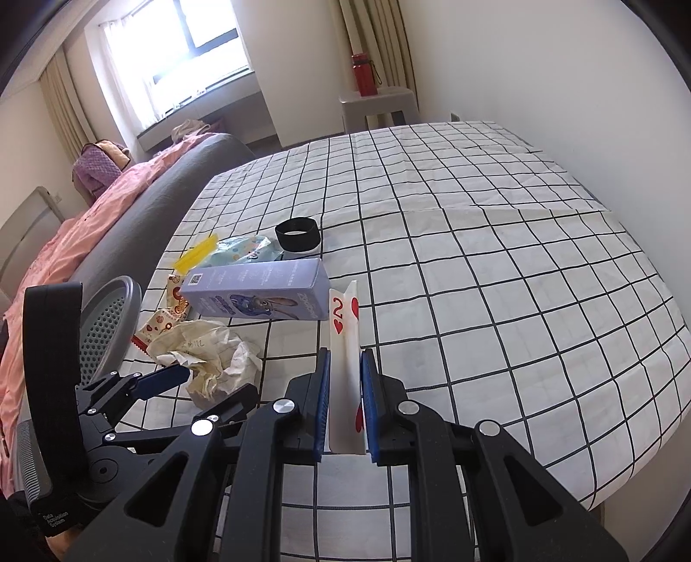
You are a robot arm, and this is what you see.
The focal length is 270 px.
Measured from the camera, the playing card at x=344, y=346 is twelve centimetres away.
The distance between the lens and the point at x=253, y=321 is twenty-four centimetres.
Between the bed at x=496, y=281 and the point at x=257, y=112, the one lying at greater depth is the point at x=257, y=112.
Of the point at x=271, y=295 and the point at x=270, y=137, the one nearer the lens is the point at x=271, y=295.
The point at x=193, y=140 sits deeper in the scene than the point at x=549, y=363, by seventy-six centimetres.
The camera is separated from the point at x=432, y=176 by thirty-four centimetres.
